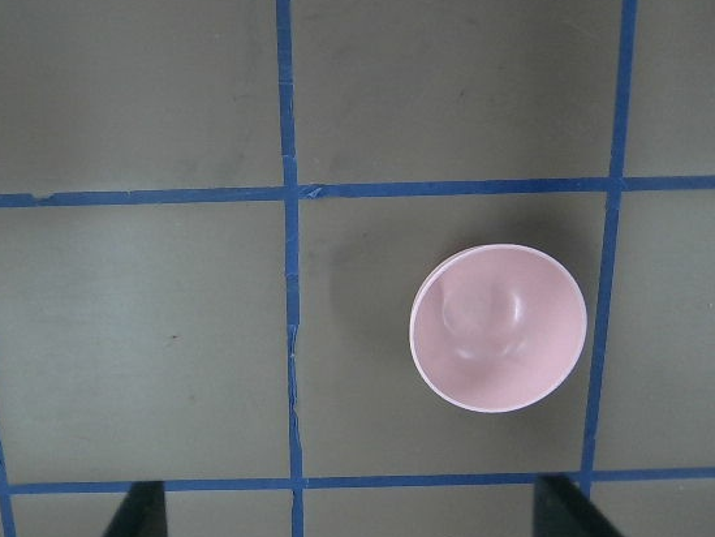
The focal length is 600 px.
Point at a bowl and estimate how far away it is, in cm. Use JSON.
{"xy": [499, 314], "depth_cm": 45.6}
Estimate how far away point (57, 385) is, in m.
0.475
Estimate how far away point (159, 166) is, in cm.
43.5
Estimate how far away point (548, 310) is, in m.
0.430
